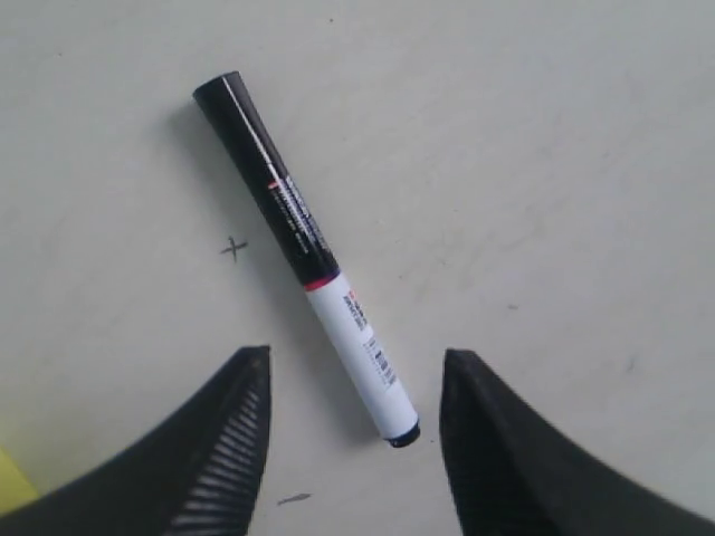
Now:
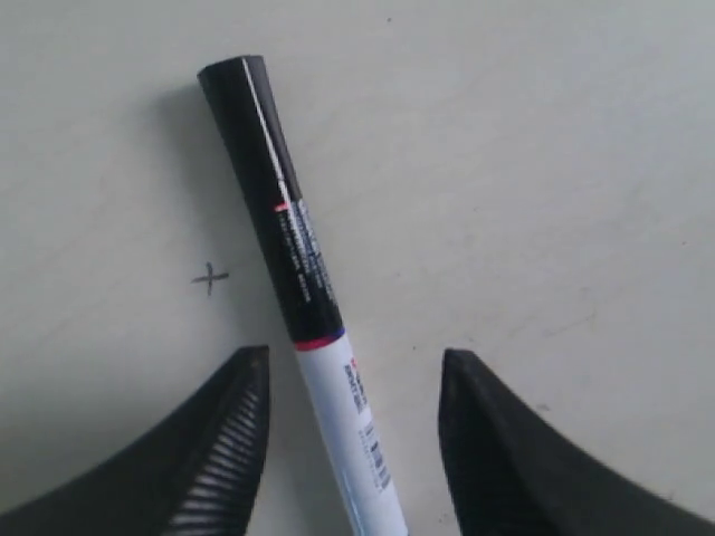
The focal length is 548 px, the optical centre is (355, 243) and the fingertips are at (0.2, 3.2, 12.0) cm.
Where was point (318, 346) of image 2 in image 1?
[321, 285]
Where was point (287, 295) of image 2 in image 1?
[291, 251]
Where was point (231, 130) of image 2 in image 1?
[225, 132]
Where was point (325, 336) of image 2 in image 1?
[325, 277]
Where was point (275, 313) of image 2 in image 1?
[285, 266]
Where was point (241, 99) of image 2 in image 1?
[228, 109]
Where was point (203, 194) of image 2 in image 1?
[216, 185]
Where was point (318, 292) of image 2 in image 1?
[314, 244]
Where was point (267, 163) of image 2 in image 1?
[256, 153]
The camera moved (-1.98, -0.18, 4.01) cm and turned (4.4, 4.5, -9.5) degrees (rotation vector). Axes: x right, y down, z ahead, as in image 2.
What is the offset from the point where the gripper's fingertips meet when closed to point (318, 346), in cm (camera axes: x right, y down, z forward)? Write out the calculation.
In image 1: (321, 285)
Lens distortion: small
Without the rotation = (321, 285) rotated by (-4.4, -4.5, 9.5) degrees = (267, 318)
Disparity in x = 267 − 318 = -51 px
Pixels from centre = 267 − 355 = -88 px
Depth = (focal length × move right − pixels from centre × move ahead) ÷ disparity = (548 × (-1.98) − (-88) × 4.01) ÷ (-51) = (-1085.04 − (-352.88)) ÷ (-51) = -732.16 ÷ (-51) = 14.4 cm
Right of the camera = (x − centre x) × depth ÷ focal length = (318 − 355) × 14.4 ÷ 548 = -1.0 cm
Down from the camera = (y − centre y) × depth ÷ focal length = (346 − 243) × 14.4 ÷ 548 = 2.7 cm
From the fingertips = (right, down, depth) − fingertips = (-1.0, 2.7, 14.4) − (0.2, 3.2, 12.0) = (-1.2, -0.5, 2.4) cm
If I closed now, would that point be between the fingertips? no
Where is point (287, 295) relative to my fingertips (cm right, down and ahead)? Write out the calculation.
In image 1: (291, 251)
Lens distortion: small
Without the rotation = (291, 251) rotated by (-4.4, -4.5, 9.5) degrees = (243, 279)
Disparity in x = 243 − 287 = -44 px
Pixels from centre = 243 − 355 = -112 px
Depth = (focal length × move right − pixels from centre × move ahead) ÷ disparity = (548 × (-1.98) − (-112) × 4.01) ÷ (-44) = (-1085.04 − (-449.12)) ÷ (-44) = -635.92 ÷ (-44) = 14.5 cm
Right of the camera = (x − centre x) × depth ÷ focal length = (287 − 355) × 14.5 ÷ 548 = -1.8 cm
Down from the camera = (y − centre y) × depth ÷ focal length = (295 − 243) × 14.5 ÷ 548 = 1.4 cm
From the fingertips = (right, down, depth) − fingertips = (-1.8, 1.4, 14.5) − (0.2, 3.2, 12.0) = (-2.0, -1.8, 2.5) cm
If I closed now, would that point be between the fingertips? no
